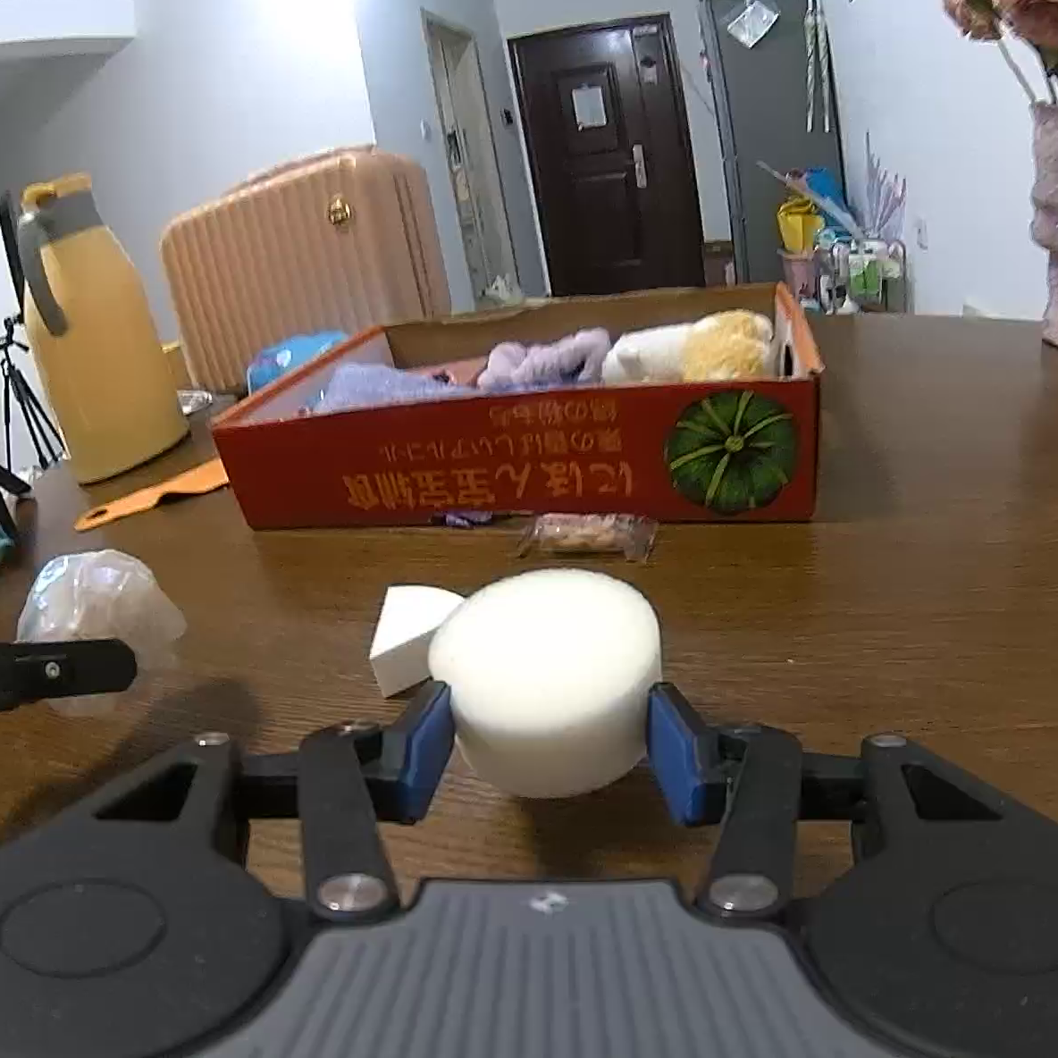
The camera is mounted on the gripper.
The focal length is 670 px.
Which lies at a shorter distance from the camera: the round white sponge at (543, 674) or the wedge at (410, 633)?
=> That would be the round white sponge.
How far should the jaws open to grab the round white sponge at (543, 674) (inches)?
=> Probably around 1.8 inches.
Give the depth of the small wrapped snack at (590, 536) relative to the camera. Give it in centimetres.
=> About 29.4 centimetres from the camera.
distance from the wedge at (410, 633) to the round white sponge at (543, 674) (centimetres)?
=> Roughly 11.3 centimetres.
